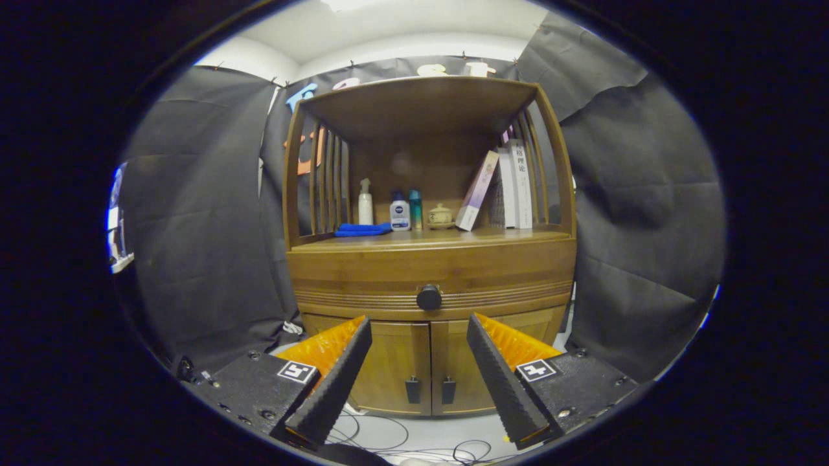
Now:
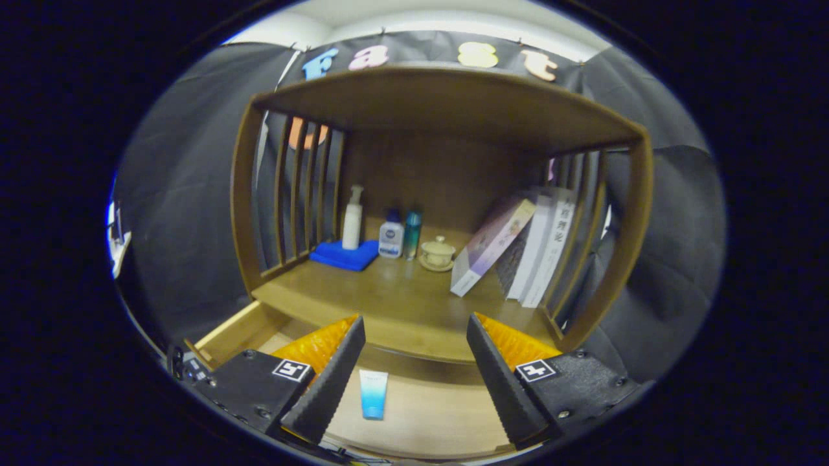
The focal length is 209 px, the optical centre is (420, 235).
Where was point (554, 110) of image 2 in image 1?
[485, 92]
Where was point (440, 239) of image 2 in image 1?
[440, 205]
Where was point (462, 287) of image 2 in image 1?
[467, 221]
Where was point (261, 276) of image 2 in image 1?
[300, 236]
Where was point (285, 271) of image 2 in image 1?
[318, 240]
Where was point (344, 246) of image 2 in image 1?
[362, 223]
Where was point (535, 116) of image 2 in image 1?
[477, 99]
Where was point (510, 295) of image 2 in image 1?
[507, 224]
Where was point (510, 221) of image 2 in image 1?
[484, 166]
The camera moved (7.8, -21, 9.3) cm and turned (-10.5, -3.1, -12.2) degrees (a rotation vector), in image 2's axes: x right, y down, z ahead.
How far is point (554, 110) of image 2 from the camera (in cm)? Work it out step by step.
Match in image 1: (485, 92)
Lens distortion: too large to triangulate
Depth ≈ 17.6 cm
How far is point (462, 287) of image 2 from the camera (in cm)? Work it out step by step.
Match in image 1: (467, 221)
Lens distortion: too large to triangulate
Depth ≈ 37.9 cm
